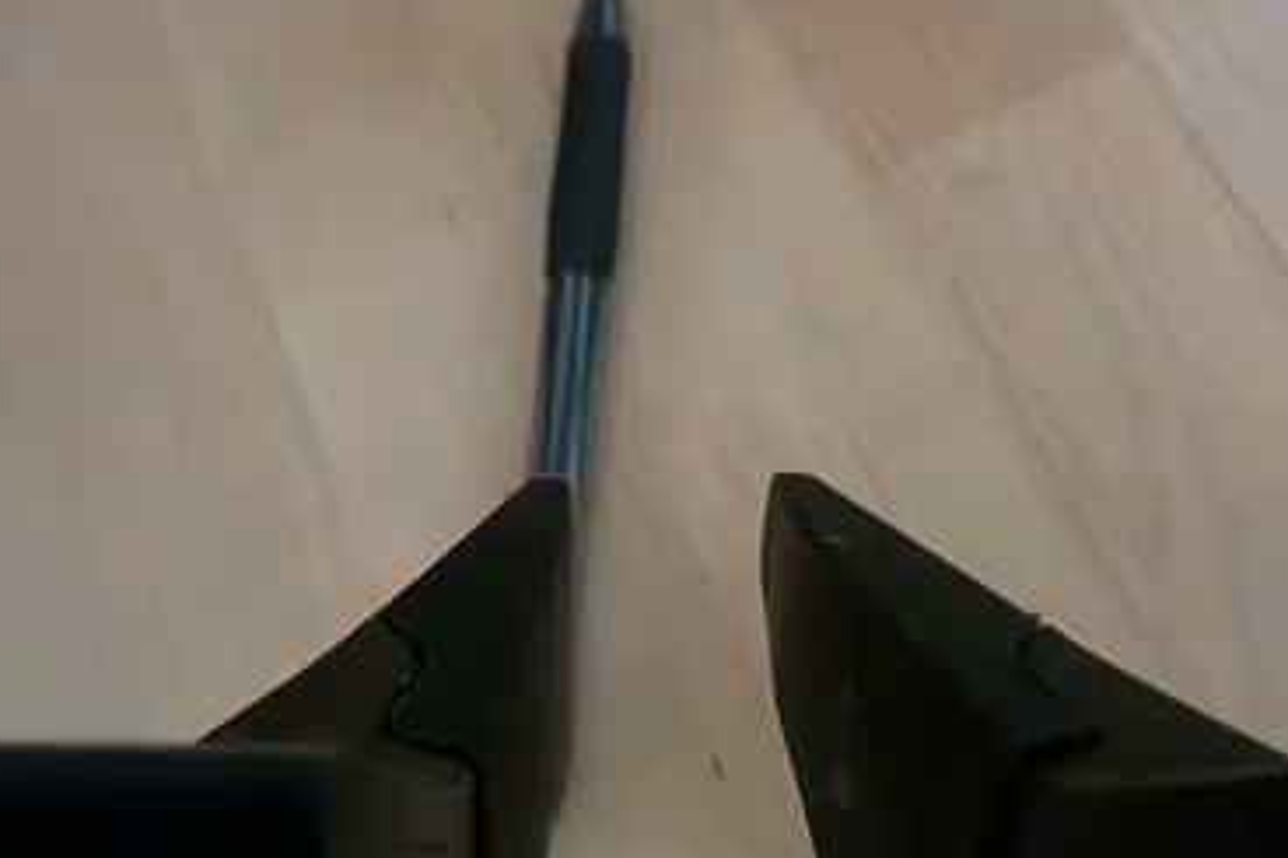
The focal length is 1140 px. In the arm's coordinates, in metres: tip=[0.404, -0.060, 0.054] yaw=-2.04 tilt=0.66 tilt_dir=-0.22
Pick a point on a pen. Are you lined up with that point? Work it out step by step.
Pen: pixel (568, 253)
Where the gripper would land, going straight down: (720, 574)
Gap right in the picture ≈ -0.021 m
Gap up in the picture ≈ 0.049 m
Picture right, in the arm's axes = (cos(yaw), sin(yaw)) = (cos(-2.04), sin(-2.04)) = (-0.452, -0.892)
Picture up, in the arm's axes = (-sin(yaw), cos(yaw)) = (0.892, -0.452)
Move = gap right × picture right + gap up × picture up = -0.021 × (-0.452, -0.892) + 0.049 × (0.892, -0.452) = (0.053, -0.003) m
Goal = tip + move = (0.404, -0.060) + (0.053, -0.003) = (0.457, -0.063) m
Distance to move = √(0.053² + (-0.003)²) = 0.053 m
Lined up (within 0.02 m)? 0.053 ≥ 0.02, so no
